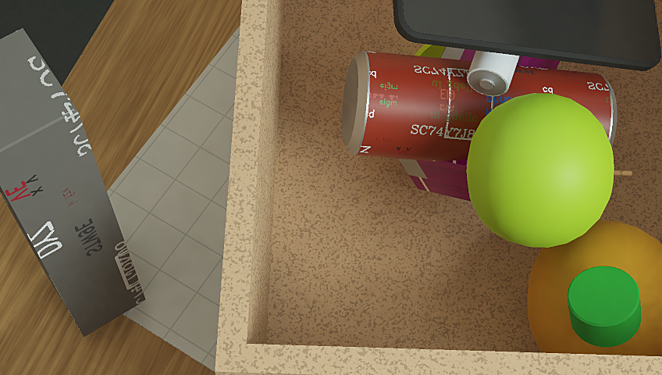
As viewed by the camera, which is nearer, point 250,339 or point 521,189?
point 250,339

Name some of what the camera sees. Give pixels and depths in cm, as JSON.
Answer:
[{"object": "box", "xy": [60, 191], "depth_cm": 44.4}]

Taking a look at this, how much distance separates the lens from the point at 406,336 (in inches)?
22.85

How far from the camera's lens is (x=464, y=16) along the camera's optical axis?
514 mm

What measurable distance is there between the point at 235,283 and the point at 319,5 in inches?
11.91

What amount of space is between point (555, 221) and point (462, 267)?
0.400 ft

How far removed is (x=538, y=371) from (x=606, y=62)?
20.0 cm

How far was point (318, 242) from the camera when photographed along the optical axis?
60.3 centimetres

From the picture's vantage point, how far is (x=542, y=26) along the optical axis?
53.0 centimetres

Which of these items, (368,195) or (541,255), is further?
(368,195)

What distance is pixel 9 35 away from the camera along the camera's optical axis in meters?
0.420

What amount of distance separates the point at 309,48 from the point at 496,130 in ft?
0.655

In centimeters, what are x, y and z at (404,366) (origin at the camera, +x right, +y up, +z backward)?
(2.7, -6.6, -40.0)

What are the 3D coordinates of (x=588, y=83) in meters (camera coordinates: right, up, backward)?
(0.131, 0.053, -0.553)

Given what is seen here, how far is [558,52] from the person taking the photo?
529 millimetres

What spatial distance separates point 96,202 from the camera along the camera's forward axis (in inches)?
18.50

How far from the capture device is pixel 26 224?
1.475 feet

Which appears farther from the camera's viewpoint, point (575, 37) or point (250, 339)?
point (575, 37)
